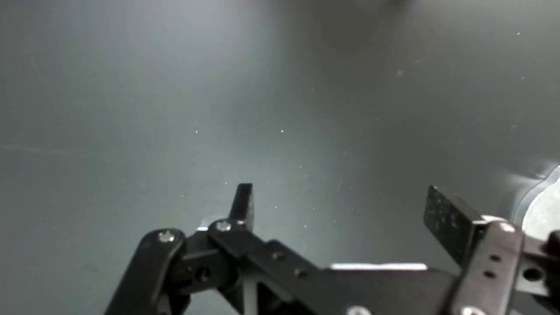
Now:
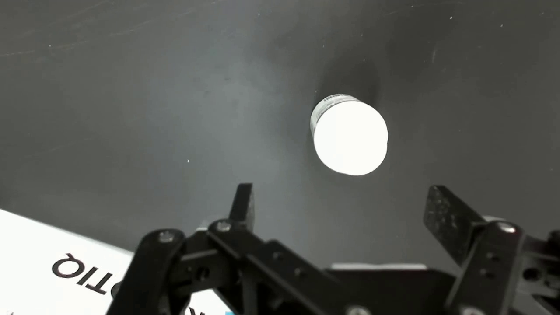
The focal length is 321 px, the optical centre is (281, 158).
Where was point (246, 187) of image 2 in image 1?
on the gripper
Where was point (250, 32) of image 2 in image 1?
hidden
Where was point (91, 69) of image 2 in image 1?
out of view
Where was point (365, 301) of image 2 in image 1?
on the gripper
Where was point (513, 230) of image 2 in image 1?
on the gripper
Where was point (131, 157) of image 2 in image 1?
out of view
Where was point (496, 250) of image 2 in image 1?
on the gripper
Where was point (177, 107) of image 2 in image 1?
out of view
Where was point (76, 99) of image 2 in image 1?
out of view
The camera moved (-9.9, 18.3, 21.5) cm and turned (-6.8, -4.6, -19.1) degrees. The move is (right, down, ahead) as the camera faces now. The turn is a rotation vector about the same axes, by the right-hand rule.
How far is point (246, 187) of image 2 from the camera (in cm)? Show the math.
Match in image 1: it moves with the camera, so can't triangulate
Depth ≈ 15.1 cm
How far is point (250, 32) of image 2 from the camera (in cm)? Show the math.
Match in image 1: hidden, so can't triangulate
Depth ≈ 29.1 cm
